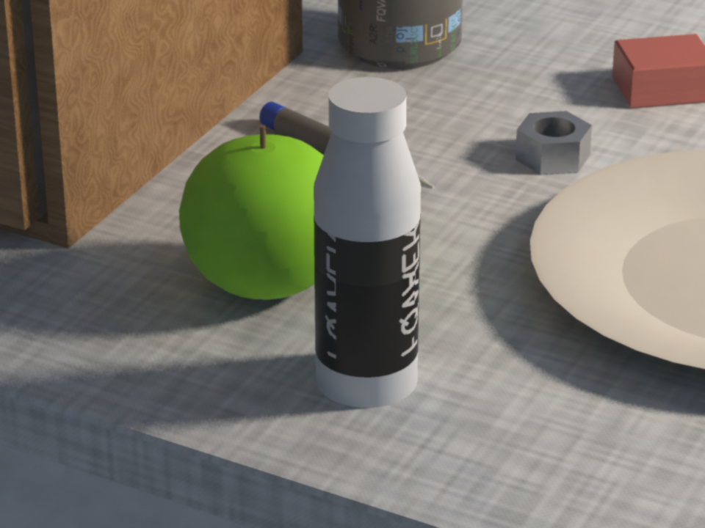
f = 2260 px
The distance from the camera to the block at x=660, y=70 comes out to 1.138 meters.
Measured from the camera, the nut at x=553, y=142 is 1.081 meters away.
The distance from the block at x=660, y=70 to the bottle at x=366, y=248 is 0.309 meters.
